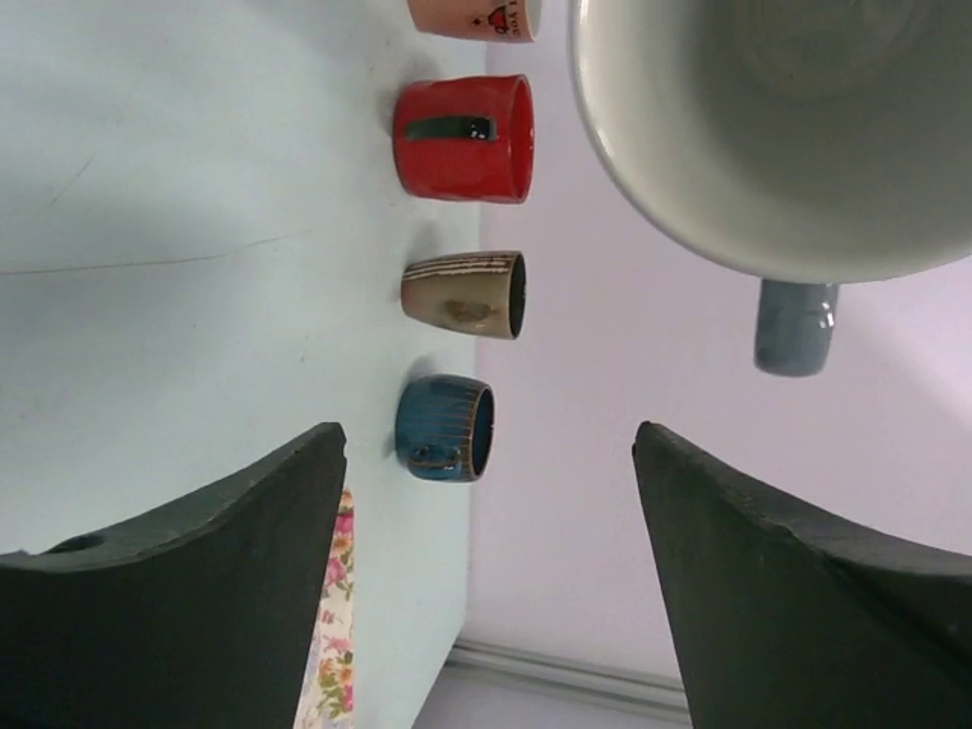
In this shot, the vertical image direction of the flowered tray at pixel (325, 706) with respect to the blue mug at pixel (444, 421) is down.
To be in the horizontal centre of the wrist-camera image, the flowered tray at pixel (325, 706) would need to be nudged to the right.
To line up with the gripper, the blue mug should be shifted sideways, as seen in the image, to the right.
